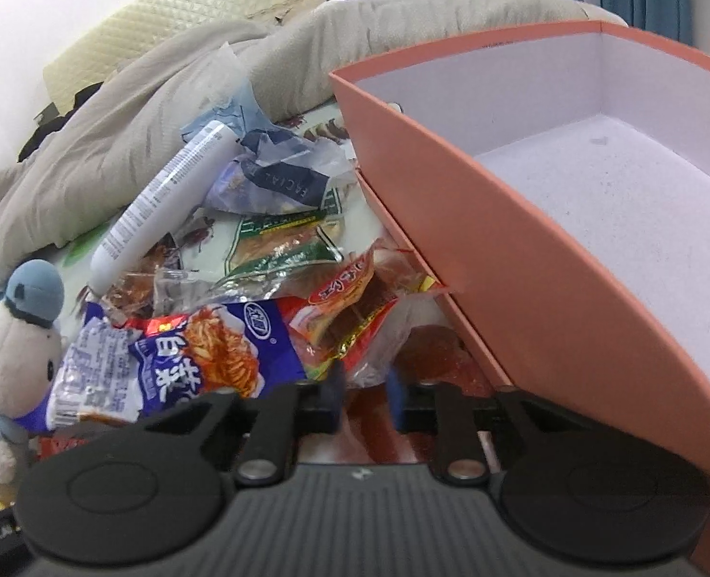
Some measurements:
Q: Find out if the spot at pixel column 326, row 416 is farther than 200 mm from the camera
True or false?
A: false
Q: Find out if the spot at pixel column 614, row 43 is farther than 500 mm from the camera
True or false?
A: false
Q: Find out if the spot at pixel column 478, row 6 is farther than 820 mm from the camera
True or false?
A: false
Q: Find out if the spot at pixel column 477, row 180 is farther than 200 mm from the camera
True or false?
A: false
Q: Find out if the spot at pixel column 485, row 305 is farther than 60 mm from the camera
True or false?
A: true
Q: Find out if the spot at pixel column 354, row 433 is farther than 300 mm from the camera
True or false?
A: false
